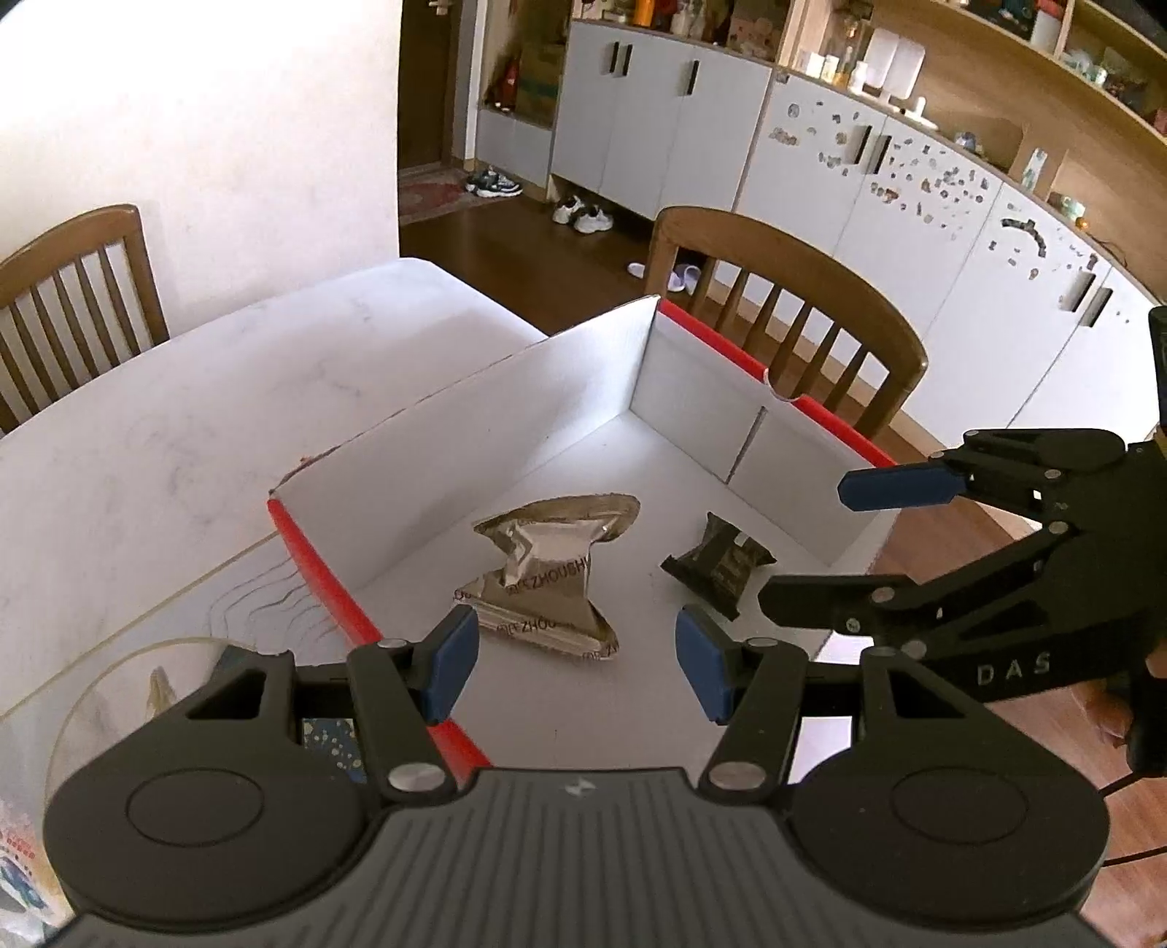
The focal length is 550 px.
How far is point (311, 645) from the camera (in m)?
0.281
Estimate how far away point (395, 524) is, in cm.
29.7
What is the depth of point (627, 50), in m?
1.662
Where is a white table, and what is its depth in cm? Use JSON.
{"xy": [183, 408], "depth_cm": 37.3}
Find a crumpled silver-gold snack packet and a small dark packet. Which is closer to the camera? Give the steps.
Crumpled silver-gold snack packet: pixel (547, 575), depth ≈ 28.3 cm
Small dark packet: pixel (718, 564), depth ≈ 32.0 cm
Compare the depths: 28.3 < 32.0
Closer: crumpled silver-gold snack packet
